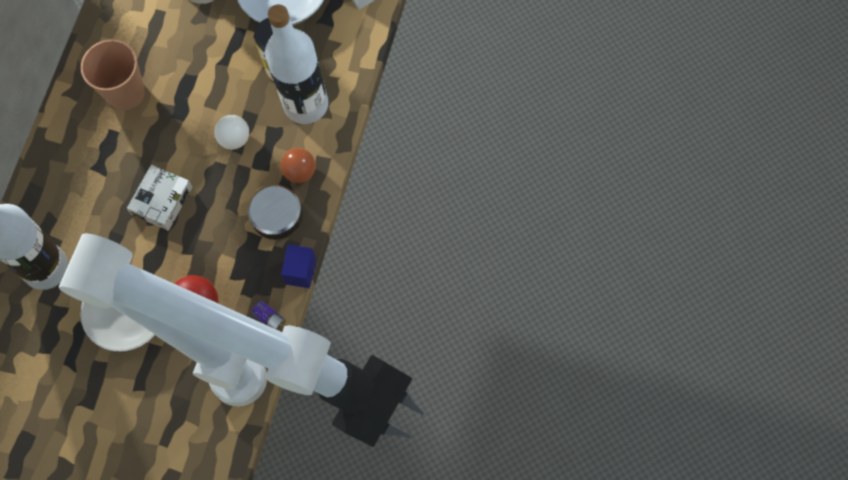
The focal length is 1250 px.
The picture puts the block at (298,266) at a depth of 195cm.
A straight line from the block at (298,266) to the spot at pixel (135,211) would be 29cm long.
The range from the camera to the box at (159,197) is 203cm.
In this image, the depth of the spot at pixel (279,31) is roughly 184cm.
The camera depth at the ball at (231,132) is 204cm.
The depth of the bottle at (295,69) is 192cm.
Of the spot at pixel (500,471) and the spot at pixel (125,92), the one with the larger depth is the spot at pixel (500,471).
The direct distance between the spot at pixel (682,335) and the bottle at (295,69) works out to 134cm.
